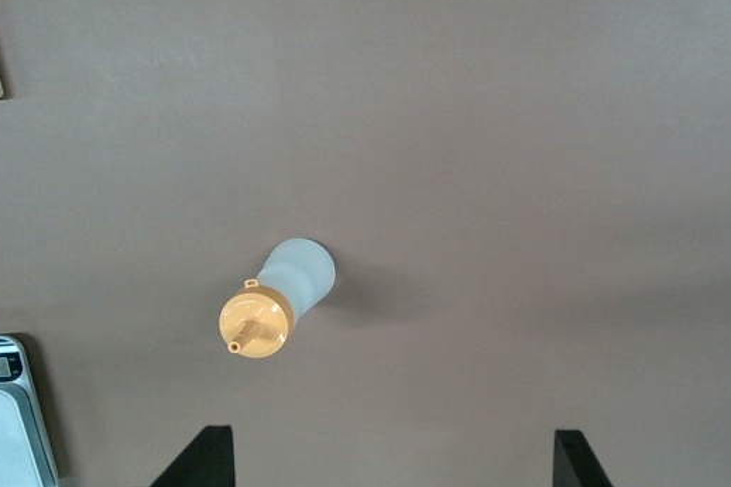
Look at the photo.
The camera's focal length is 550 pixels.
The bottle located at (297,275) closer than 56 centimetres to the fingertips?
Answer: Yes.
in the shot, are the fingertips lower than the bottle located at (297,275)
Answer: Yes.
